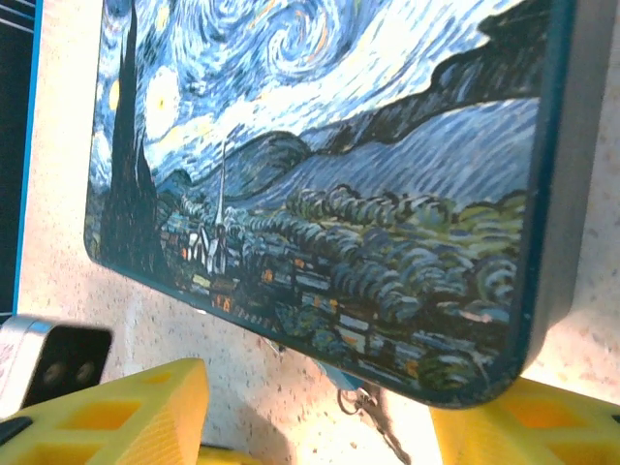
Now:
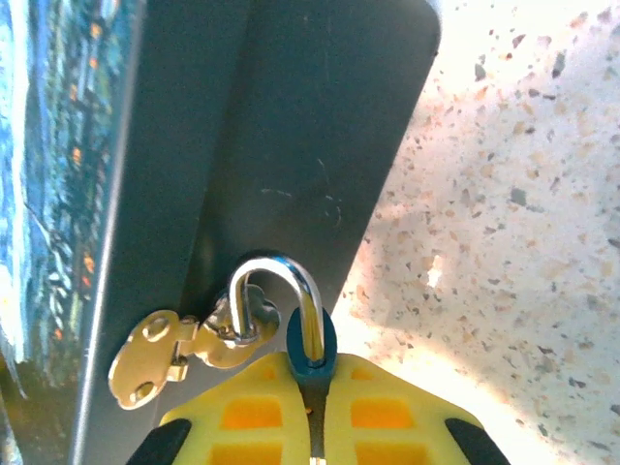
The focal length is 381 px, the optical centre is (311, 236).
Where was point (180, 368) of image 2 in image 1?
moved
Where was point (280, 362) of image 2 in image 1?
moved
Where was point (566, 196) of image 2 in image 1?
out of view
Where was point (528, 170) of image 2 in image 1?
out of view
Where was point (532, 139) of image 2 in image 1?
out of view
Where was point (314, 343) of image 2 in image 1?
moved
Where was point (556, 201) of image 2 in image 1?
out of view
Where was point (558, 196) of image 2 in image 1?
out of view
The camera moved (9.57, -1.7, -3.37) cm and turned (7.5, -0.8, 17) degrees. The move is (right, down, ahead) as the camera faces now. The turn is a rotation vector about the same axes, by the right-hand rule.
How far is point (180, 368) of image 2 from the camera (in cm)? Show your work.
In image 1: it moved, so can't triangulate
Depth ≈ 7.5 cm
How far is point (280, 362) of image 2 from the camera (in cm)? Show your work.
In image 1: it moved, so can't triangulate
Depth ≈ 8.6 cm
